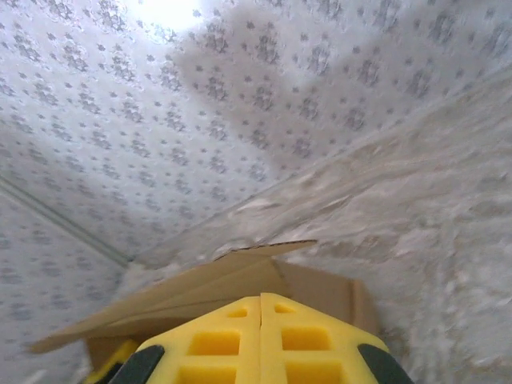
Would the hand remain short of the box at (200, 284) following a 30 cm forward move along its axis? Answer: no
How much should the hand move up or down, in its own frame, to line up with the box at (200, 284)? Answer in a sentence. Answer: Go 9.1 cm down.
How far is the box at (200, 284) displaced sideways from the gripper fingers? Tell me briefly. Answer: About 4.3 cm left, I think.
